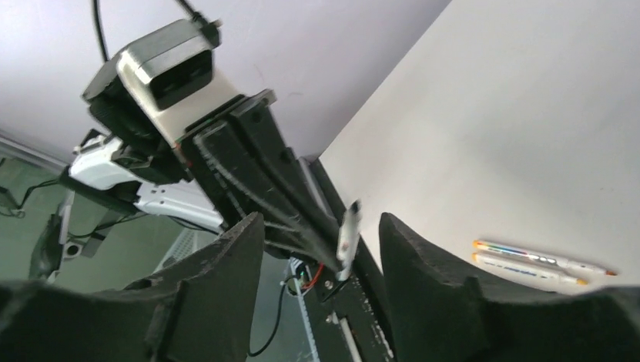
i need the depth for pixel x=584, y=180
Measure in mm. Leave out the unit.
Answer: 342
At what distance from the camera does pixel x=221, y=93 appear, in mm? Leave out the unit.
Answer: 230
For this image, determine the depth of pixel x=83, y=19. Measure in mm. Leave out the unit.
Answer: 598
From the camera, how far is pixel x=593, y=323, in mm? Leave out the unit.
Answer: 36
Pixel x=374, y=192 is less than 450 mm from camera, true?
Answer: Nope.
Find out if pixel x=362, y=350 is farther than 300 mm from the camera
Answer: Yep.
